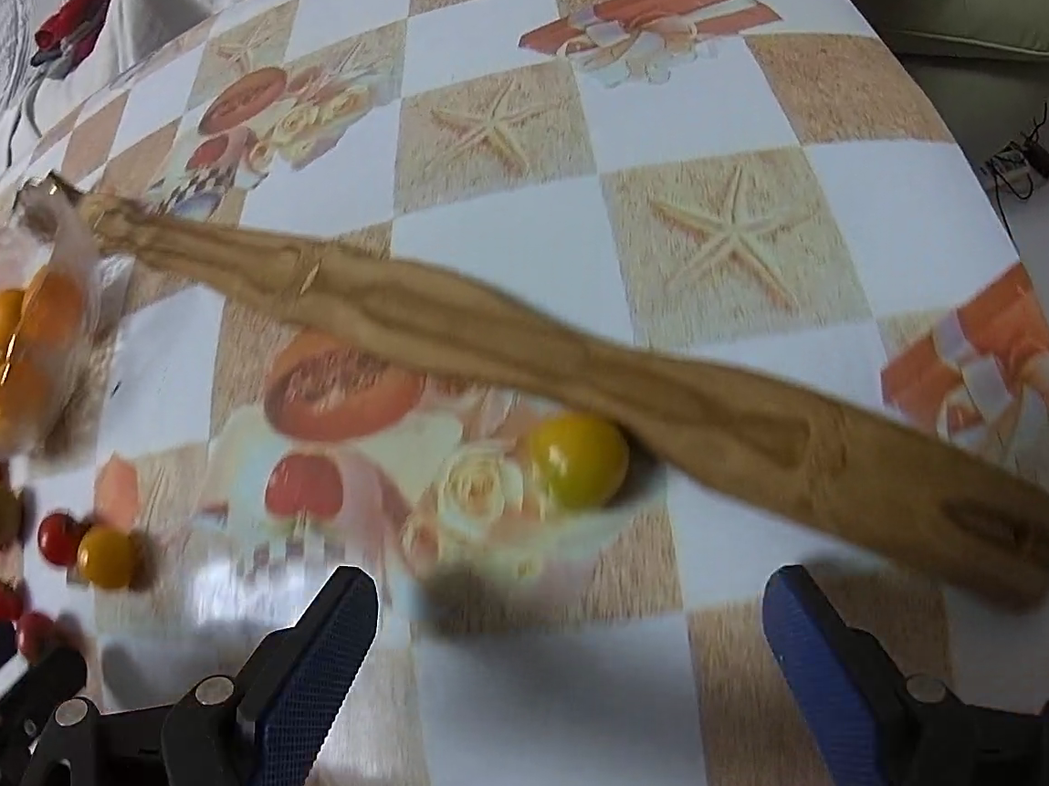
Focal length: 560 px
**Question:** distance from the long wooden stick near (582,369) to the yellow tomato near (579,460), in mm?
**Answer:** 25mm

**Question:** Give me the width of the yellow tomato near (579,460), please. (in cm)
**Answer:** 2.0cm

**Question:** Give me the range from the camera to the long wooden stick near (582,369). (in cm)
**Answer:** 13.0cm

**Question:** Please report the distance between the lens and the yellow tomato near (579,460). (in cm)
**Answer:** 11.5cm

